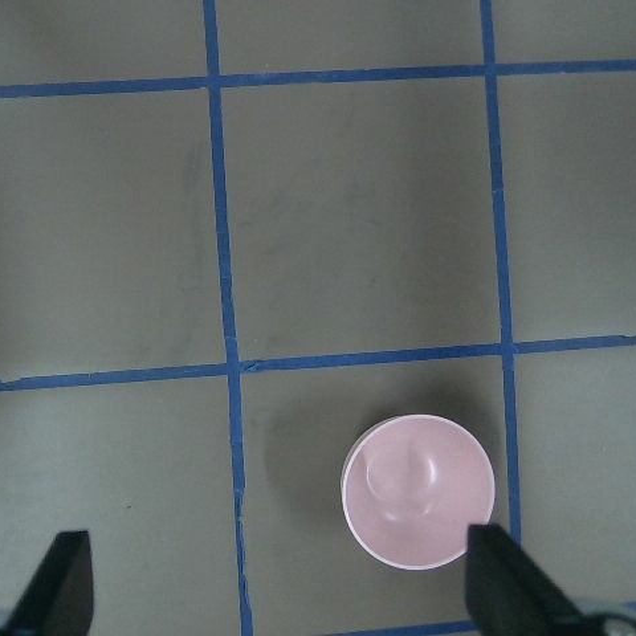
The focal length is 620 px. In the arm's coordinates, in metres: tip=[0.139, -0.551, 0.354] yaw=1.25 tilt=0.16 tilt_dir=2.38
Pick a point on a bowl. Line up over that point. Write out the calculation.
Bowl: pixel (416, 476)
Going straight down, the gripper lands at: (218, 408)
Error right in the image ~ 0.166 m
Error up in the image ~ -0.062 m
Image right, in the arm's axes = (cos(yaw), sin(yaw)) = (cos(1.25), sin(1.25)) = (0.315, 0.949)
Image up, in the arm's axes = (-sin(yaw), cos(yaw)) = (-0.949, 0.315)
Move = error right * image right + error up * image up = 0.166 * (0.315, 0.949) + (-0.062) * (-0.949, 0.315) = (0.111, 0.138) m
Goal = tip + move = (0.139, -0.551) + (0.111, 0.138) = (0.250, -0.413) m
Length of the move = sqrt(0.111**2 + 0.138**2) = 0.177 m
Lined up to begin with (within 0.02 m)? 0.177 >= 0.02, so no
